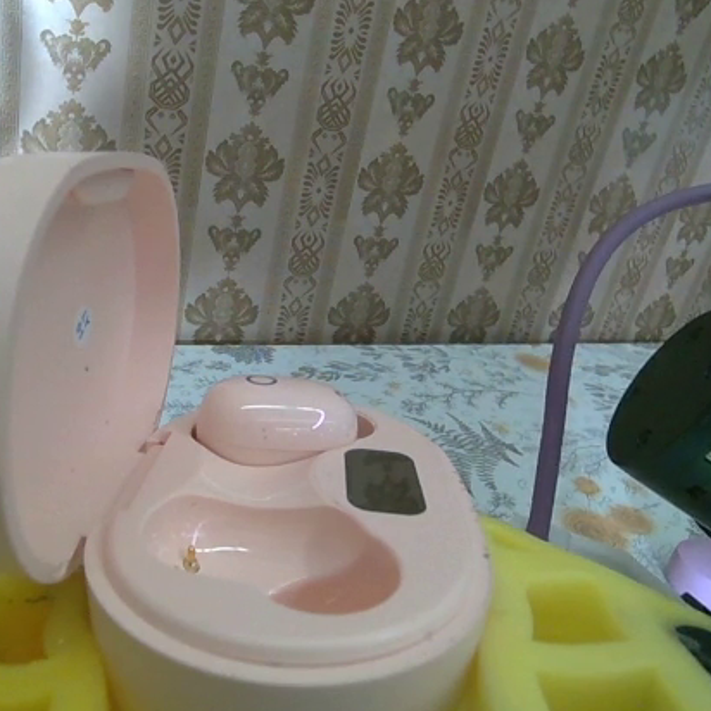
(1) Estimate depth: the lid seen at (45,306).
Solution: From the viewpoint of this photo, the lid seen at (45,306) is 7 centimetres away.
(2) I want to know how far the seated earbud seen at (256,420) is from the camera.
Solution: The seated earbud seen at (256,420) is at a depth of 8 centimetres.
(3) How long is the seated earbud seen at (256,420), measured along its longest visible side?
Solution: Along its longest axis, the seated earbud seen at (256,420) measures 2 centimetres.
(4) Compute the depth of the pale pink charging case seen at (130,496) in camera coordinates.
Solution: The range from the camera to the pale pink charging case seen at (130,496) is 7 centimetres.
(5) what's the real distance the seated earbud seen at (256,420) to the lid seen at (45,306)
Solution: The distance separating the seated earbud seen at (256,420) and the lid seen at (45,306) is roughly 3 centimetres.
